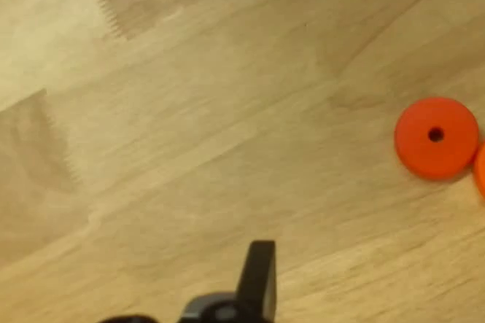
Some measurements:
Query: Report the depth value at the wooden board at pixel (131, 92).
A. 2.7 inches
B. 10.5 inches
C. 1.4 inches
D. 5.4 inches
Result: B
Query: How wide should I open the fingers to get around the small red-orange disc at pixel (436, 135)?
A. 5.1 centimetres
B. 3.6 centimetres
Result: B
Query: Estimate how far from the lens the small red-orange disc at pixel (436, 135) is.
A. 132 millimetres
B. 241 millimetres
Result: B
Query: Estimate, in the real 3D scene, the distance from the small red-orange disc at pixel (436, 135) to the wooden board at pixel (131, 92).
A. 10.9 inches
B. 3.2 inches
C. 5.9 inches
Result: C
